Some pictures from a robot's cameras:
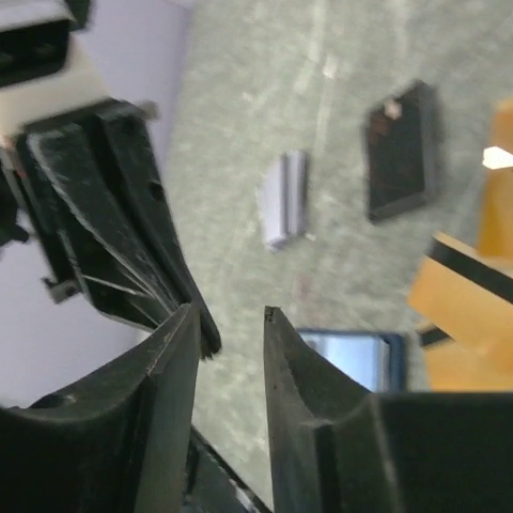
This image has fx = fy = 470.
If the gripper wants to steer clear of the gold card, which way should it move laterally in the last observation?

left

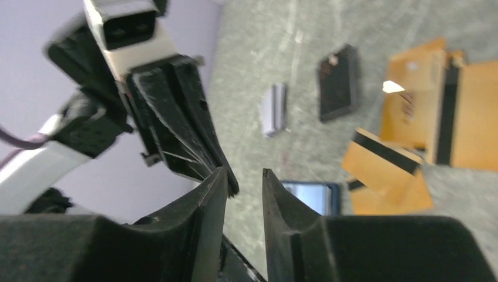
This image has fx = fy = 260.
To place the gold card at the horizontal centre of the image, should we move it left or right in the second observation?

left

